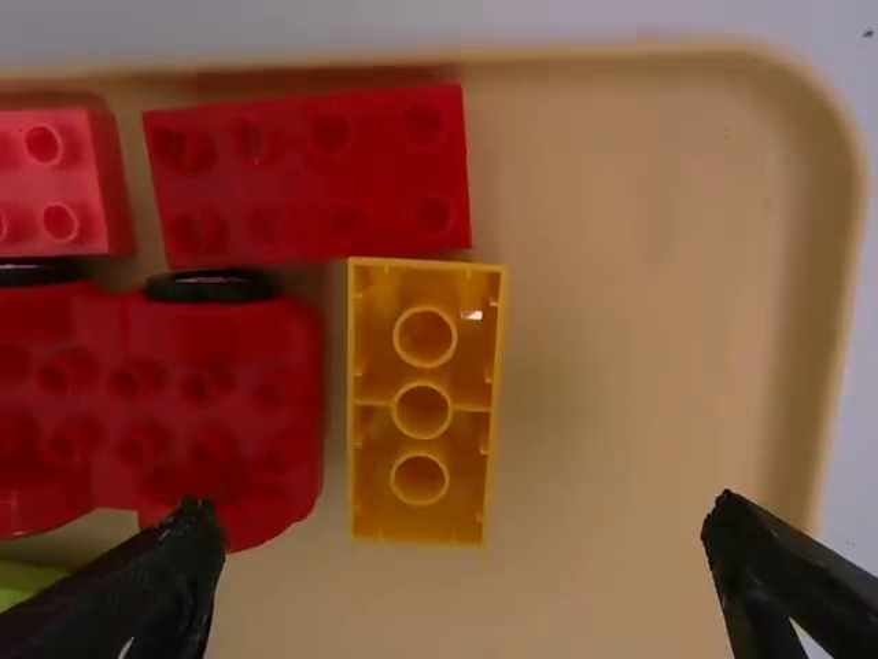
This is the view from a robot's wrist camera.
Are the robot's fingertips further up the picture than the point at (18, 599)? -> yes
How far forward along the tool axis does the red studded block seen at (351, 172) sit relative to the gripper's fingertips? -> 1.6 inches
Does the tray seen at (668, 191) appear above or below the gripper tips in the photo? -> above
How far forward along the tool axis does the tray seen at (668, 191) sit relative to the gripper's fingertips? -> 2.1 inches
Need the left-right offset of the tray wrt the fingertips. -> right by 1.9 inches
